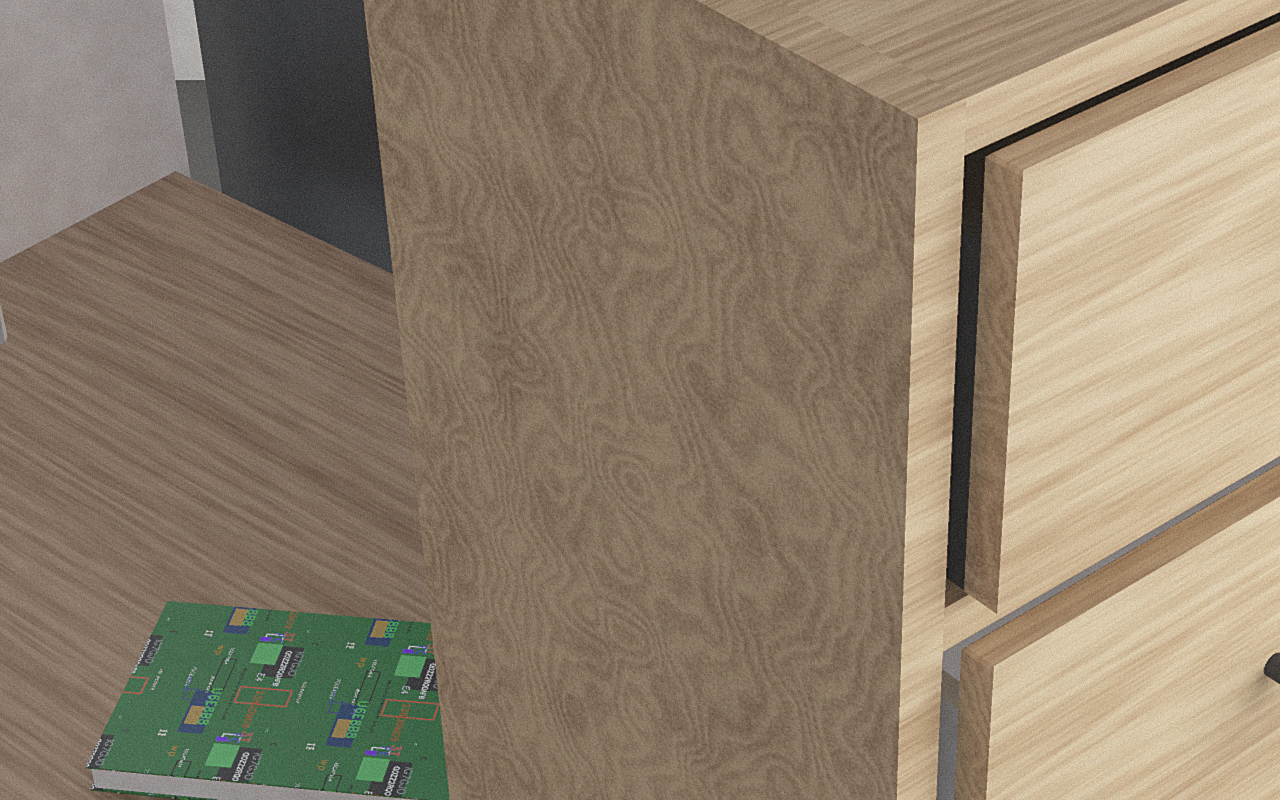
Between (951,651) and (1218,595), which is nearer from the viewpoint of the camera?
(1218,595)

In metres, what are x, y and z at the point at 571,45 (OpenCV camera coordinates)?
(-0.018, -0.092, 0.665)

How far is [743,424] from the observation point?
66.8 centimetres

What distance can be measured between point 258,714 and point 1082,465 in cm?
72.6

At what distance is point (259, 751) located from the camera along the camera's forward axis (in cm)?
126.4

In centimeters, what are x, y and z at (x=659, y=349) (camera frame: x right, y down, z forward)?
(0.5, -1.4, 68.8)

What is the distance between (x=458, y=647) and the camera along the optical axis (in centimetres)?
87.4

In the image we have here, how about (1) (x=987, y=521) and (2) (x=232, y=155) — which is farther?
(2) (x=232, y=155)

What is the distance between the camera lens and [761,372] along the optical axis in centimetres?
65.2

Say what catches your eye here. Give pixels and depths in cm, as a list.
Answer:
- book (277,710): 128.8 cm

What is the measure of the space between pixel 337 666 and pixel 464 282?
0.58 metres

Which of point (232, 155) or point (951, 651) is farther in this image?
point (232, 155)

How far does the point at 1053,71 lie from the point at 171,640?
84.9cm

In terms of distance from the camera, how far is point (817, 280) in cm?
61.5

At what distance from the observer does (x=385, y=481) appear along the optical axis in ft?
4.82

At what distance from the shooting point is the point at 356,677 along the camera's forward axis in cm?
130.6

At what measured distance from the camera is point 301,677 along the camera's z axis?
130.8 centimetres

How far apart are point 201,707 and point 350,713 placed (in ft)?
0.25
